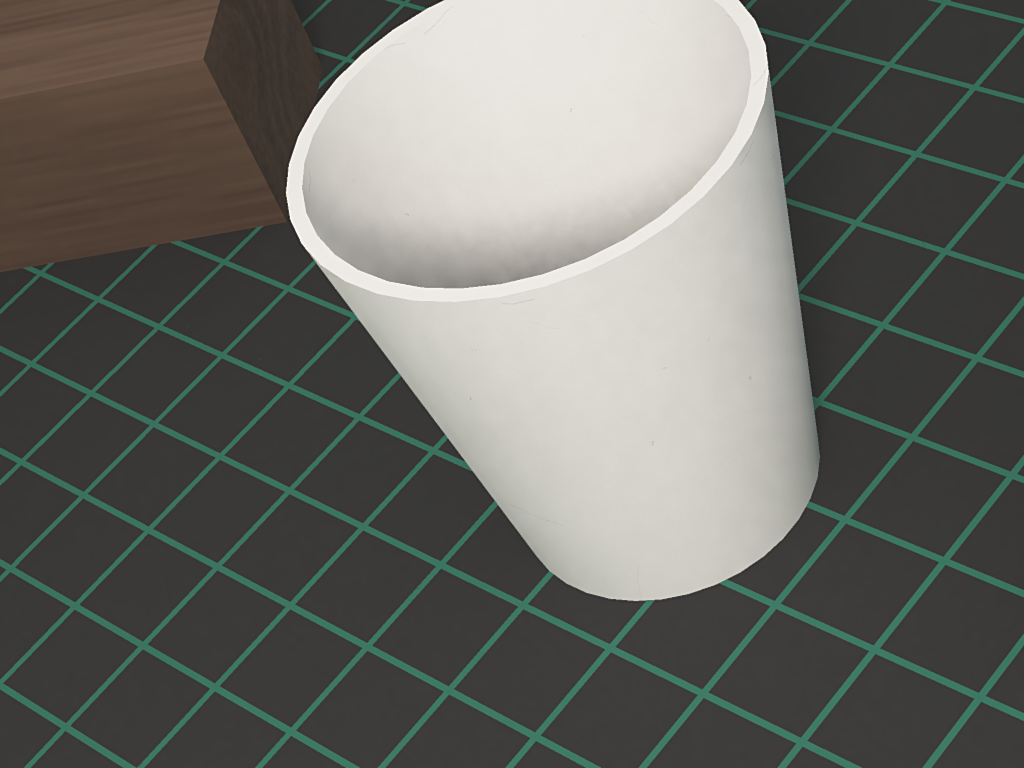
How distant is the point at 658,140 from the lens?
480 mm

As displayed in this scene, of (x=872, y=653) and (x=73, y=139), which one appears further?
(x=73, y=139)

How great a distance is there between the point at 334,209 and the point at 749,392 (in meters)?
0.082

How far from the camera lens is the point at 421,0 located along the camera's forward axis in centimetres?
64.3

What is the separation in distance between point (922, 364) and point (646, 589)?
0.075 m

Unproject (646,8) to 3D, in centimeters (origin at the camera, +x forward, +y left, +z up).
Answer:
(46.0, -2.5, 6.9)

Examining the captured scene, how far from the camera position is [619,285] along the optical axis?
0.408 m

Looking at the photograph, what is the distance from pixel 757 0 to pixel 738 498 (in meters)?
0.178

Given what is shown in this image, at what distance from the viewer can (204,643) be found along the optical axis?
510mm

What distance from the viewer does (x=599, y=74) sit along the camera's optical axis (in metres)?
0.475

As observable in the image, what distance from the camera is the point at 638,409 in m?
0.433

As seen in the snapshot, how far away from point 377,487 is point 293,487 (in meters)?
0.020

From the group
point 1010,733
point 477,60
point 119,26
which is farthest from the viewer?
point 119,26

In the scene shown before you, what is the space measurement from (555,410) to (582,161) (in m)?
0.075

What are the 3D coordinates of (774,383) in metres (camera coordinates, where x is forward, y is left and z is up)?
(0.452, -0.048, 0.000)

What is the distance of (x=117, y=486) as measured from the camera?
0.551 meters

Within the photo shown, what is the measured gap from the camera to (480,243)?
19.28 inches

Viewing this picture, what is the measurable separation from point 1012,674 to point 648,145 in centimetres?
12.2

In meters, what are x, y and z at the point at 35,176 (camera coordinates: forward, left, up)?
(0.595, 0.114, 0.049)

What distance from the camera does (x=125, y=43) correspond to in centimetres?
57.7

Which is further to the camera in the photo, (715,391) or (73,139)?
(73,139)

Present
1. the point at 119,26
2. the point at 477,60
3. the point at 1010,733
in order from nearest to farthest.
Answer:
1. the point at 1010,733
2. the point at 477,60
3. the point at 119,26
